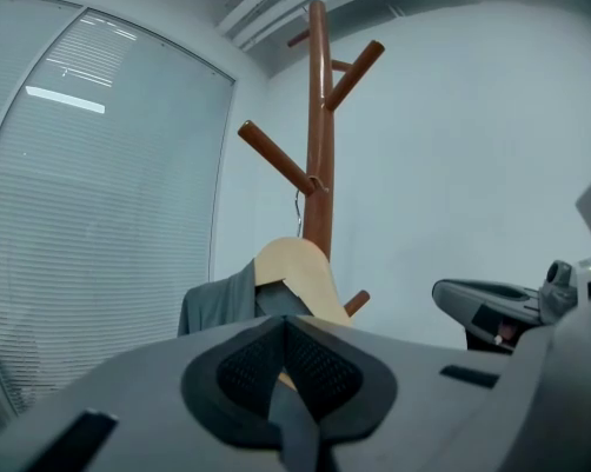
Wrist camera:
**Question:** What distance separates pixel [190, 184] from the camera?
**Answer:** approx. 706 millimeters

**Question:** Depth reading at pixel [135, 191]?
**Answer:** approx. 520 millimeters

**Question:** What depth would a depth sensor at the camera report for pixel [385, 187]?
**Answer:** approx. 657 millimeters

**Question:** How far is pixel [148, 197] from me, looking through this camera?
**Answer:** approx. 564 millimeters

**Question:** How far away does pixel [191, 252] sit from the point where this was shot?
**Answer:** approx. 712 millimeters

